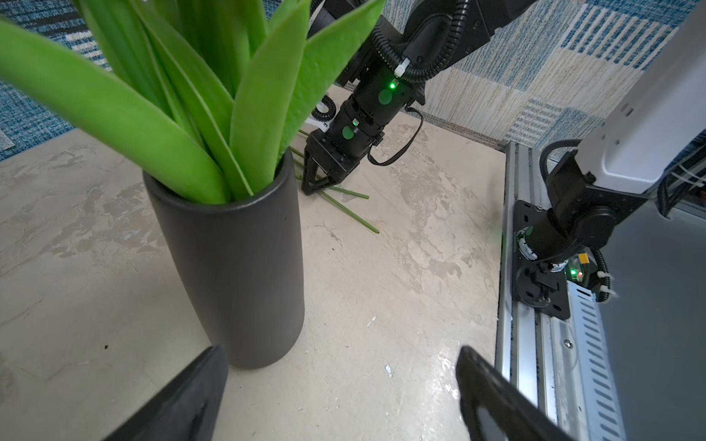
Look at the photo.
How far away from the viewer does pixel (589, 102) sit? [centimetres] 53.0 centimeters.
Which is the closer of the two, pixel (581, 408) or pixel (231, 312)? Pixel (231, 312).
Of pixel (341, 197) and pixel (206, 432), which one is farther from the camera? Pixel (341, 197).
